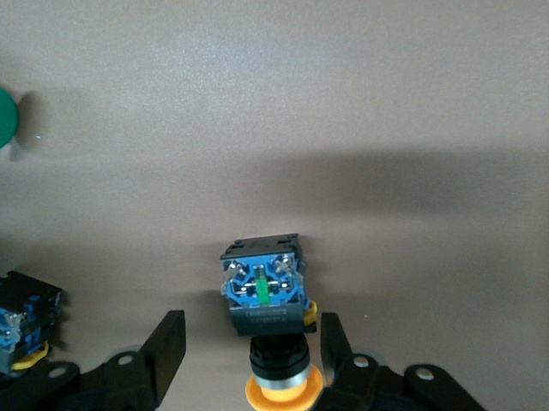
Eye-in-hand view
Query: The yellow button near [267, 312] closer than 1cm to the fingertips? True or false?
Result: false
